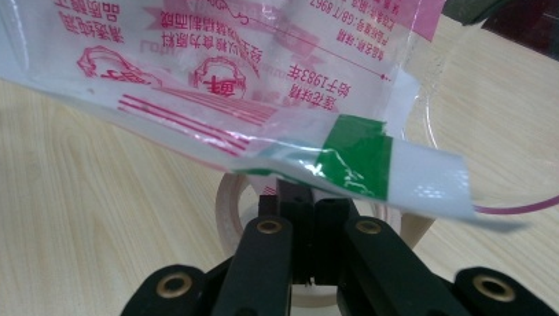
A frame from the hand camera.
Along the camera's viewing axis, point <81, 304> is 0.19 metres out.
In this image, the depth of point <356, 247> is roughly 0.07 metres.
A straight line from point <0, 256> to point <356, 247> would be 0.26 metres long.
